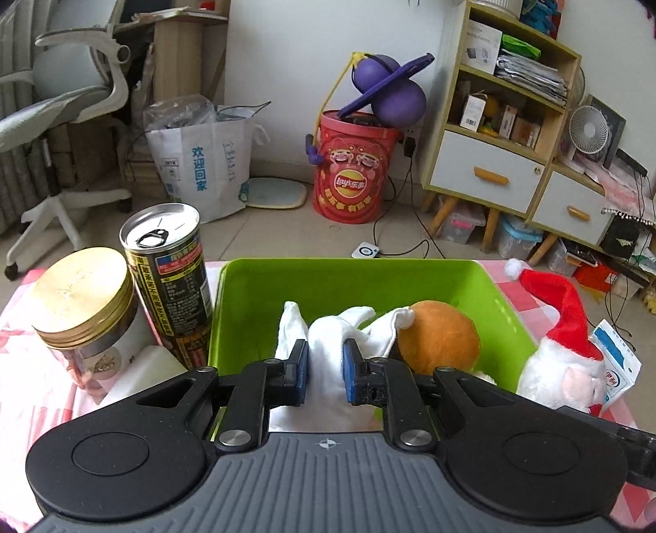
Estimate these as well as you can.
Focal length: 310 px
How far does the drink can lie from the point of view of this shot? -> approximately 6.4 inches
The spot at pixel 114,64 — depth? -> approximately 22.7 inches
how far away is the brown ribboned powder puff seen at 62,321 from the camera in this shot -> no brown ribboned powder puff in this image
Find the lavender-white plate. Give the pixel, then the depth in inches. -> can't see any lavender-white plate
Where in the image do you see a white cloth glove, and how far from the camera (in inches)? -> 328,340, 5.6 inches
From where the camera sits, does the spot at pixel 437,220 lie nearer than the spot at pixel 75,386? Return a boolean. -> false
The green bin seen at 328,279 further away than the spot at pixel 403,126? Return a boolean. -> false
